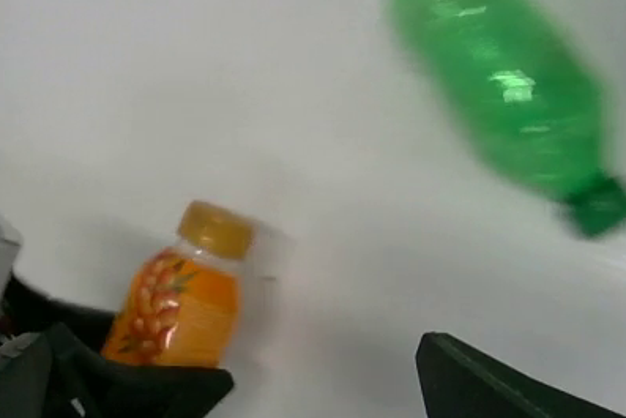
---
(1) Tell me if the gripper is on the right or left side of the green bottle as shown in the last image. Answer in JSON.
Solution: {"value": "left"}
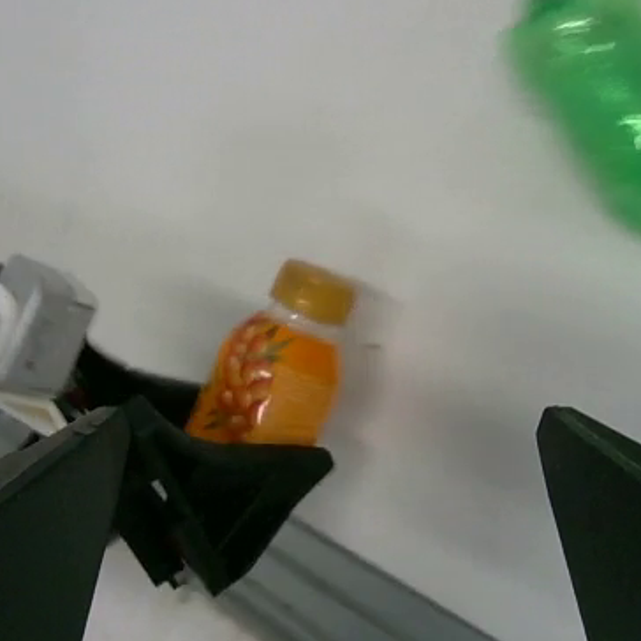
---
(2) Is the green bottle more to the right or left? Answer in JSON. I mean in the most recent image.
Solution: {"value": "right"}
